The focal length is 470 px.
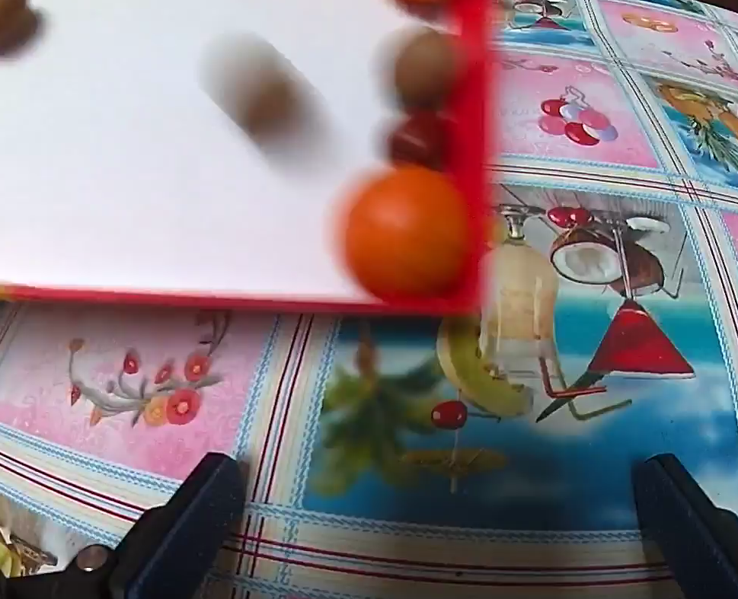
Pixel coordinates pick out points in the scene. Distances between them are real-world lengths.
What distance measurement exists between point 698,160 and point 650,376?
0.135 m

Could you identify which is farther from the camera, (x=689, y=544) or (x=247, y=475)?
(x=247, y=475)

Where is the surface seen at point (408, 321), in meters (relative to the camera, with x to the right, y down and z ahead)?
(0.012, 0.007, 0.140)

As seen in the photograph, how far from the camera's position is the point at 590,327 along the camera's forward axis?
130mm

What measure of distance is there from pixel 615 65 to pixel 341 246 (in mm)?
261

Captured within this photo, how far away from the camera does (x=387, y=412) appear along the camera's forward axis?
0.122 m

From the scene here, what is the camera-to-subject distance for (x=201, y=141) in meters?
0.139

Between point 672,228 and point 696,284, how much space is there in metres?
0.028

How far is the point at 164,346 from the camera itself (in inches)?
5.73

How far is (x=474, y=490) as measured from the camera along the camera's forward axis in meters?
0.106

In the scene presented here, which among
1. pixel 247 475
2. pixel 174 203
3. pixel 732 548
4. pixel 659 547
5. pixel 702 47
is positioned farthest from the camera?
pixel 702 47

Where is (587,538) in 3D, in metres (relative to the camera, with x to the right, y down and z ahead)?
(0.051, 0.057, 0.093)

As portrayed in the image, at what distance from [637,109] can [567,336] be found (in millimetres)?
166

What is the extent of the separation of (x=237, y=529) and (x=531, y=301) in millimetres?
108

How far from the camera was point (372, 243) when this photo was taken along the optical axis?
10.7cm

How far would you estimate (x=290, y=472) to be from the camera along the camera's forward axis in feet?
0.376

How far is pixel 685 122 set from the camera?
0.666 ft

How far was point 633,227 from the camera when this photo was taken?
15.4 cm

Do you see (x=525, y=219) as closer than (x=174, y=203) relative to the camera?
No

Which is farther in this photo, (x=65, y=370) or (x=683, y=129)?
(x=683, y=129)

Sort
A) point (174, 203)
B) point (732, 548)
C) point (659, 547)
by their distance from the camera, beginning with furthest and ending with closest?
point (174, 203) → point (659, 547) → point (732, 548)

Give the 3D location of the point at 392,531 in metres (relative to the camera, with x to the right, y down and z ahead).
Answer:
(0.004, 0.055, 0.102)
